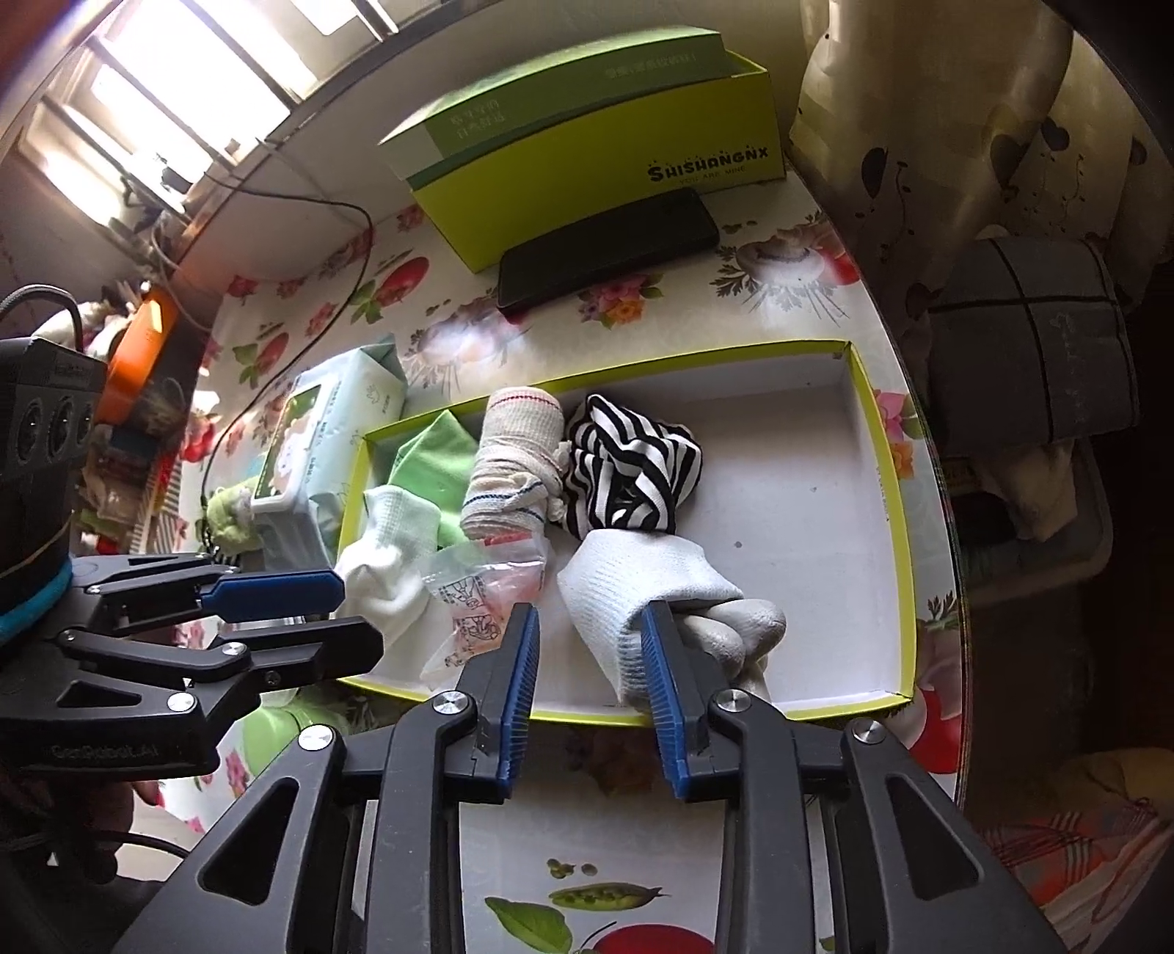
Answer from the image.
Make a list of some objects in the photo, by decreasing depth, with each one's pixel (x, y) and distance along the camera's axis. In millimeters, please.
1. black smartphone: [616, 242], 279 mm
2. green cloth: [435, 465], 238 mm
3. green yellow box: [722, 133], 231 mm
4. wet wipes pack: [299, 498], 227 mm
5. white sock: [379, 573], 192 mm
6. white sock: [516, 483], 189 mm
7. shallow white box lid: [796, 501], 185 mm
8. black white striped scrunchie: [629, 469], 183 mm
9. clear plastic bag: [480, 583], 182 mm
10. white sock: [605, 587], 145 mm

